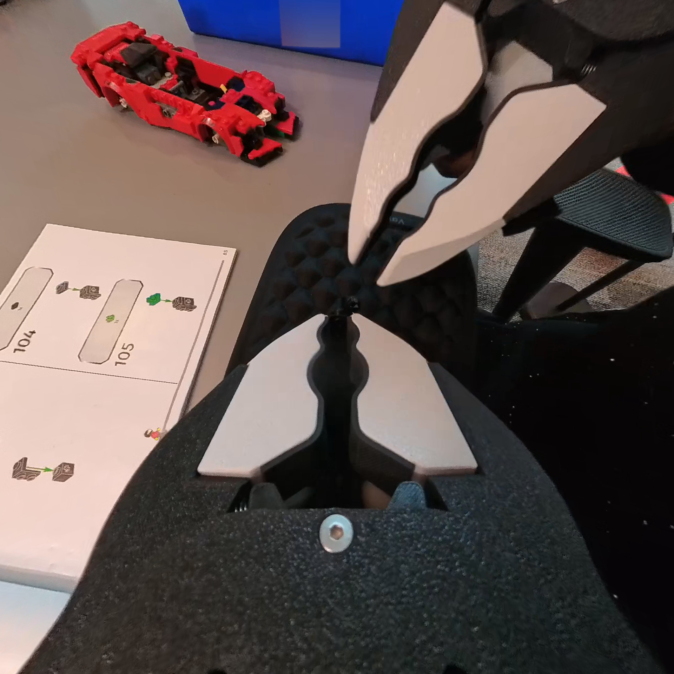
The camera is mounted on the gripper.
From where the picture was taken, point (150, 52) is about 0.22 metres away.
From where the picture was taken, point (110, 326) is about 0.16 metres away.
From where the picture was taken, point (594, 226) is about 0.26 metres away.
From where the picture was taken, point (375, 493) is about 0.12 metres away.
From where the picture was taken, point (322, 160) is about 0.23 metres away.
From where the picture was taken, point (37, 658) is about 0.04 metres away.
